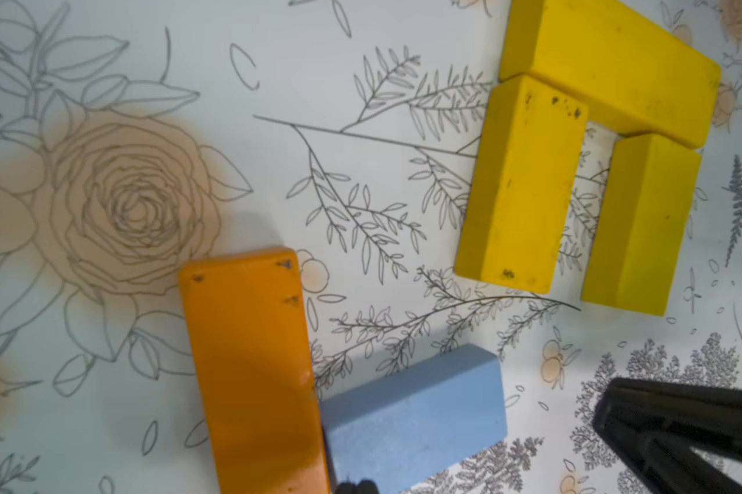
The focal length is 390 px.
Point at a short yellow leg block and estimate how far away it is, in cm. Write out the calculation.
Position in the image: (532, 138)
Opposite edges: (473, 172), (571, 192)
Size in pixels = sqrt((571 - 473)**2 + (192 - 172)**2) = 100 px
Real size ~ 3.2 cm
Distance = focal length * real size / size in pixels = 390 * 3.2 / 100 = 12.5 cm
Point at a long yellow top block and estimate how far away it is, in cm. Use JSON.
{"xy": [579, 41], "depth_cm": 12.1}
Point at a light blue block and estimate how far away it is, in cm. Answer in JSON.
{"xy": [416, 421], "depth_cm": 11.8}
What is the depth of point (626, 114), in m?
0.135
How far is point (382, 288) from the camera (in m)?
0.123
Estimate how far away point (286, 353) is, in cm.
9.8
